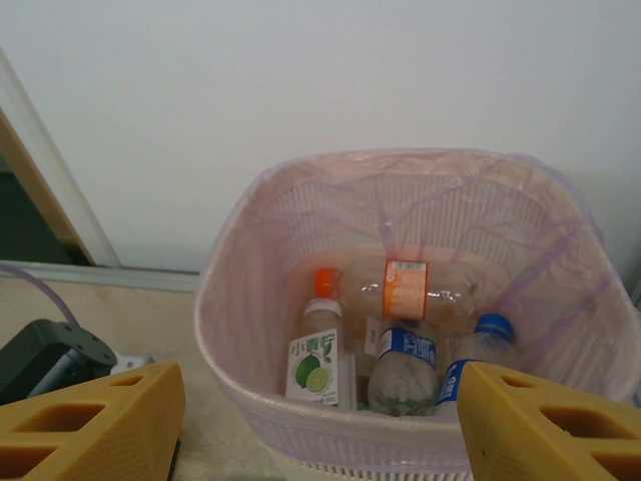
The z-distance from the camera to the lime-label bottle at pixel (315, 361) is 37 cm.
Between the spot at (629, 274) and the bin at pixel (262, 251), the nearer to the camera turns out to be the bin at pixel (262, 251).
The Euclidean distance from the spot at (162, 418) to the orange-label bottle at pixel (406, 291) measures 32 cm.
The distance from the camera to the orange-label bottle at pixel (406, 291) comes out to 38 cm.
The estimated depth of the spot at (162, 418) from the camera is 8 cm.
Relative to the camera, the spot at (168, 210) sits at a depth of 71 cm.
Looking through the camera, the spot at (305, 61) is about 49 cm away.
